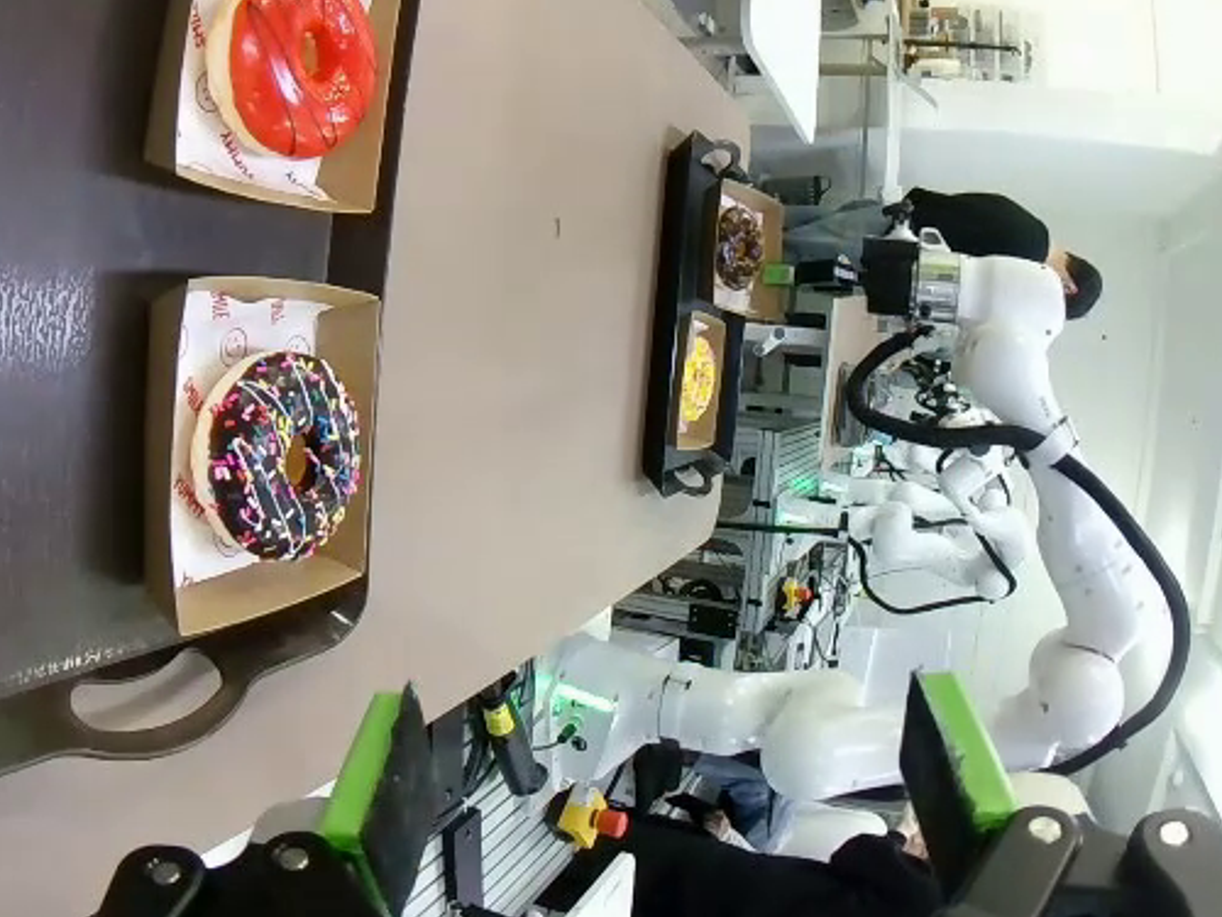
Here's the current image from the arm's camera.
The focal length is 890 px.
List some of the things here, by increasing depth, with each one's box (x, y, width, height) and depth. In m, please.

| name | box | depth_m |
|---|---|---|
| chocolate donut | [191, 352, 171, 208] | 0.358 |
| cardboard food tray | [144, 276, 235, 360] | 0.420 |
| cardboard food tray | [640, 132, 103, 364] | 0.904 |
| yellow donut | [679, 335, 37, 88] | 0.956 |
| chocolate donut | [716, 205, 49, 86] | 0.965 |
| cardboard food tray | [672, 311, 56, 141] | 1.008 |
| cardboard food tray | [701, 176, 86, 147] | 1.028 |

